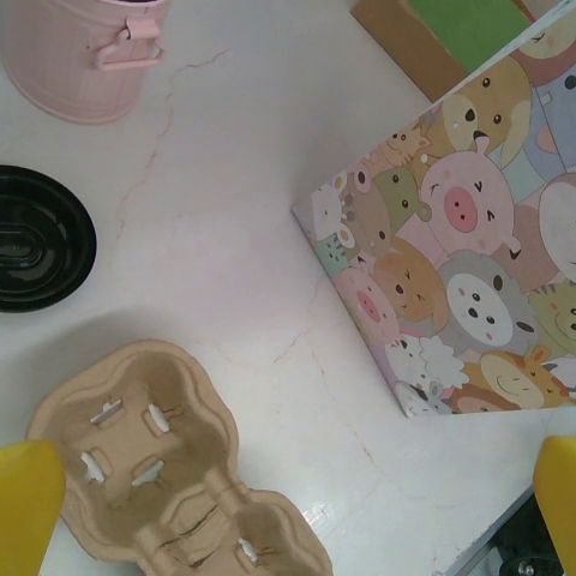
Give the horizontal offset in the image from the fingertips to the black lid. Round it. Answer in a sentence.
The side-to-side move that centers the gripper on the black lid is 0.17 m left.

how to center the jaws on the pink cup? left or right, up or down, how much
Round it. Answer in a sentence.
To center the pink cup on the tool axis, the gripper moves 0.13 m left and 0.07 m up.

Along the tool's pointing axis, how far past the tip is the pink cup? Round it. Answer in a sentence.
In the gripper's forward direction, the gap from the tips to the pink cup measures 0.24 m.

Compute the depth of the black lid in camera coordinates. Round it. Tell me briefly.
The black lid sits 0.28 m from the camera.

